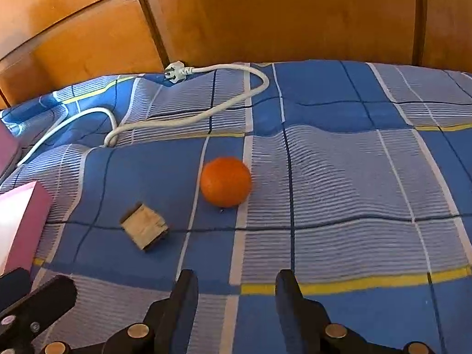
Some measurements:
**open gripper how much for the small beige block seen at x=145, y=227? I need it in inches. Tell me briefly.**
Around 1.1 inches, I'd say.

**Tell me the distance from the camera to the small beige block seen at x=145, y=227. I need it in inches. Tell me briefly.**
Somewhere near 7.6 inches.

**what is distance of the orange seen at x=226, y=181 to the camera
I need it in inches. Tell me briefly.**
8.1 inches.

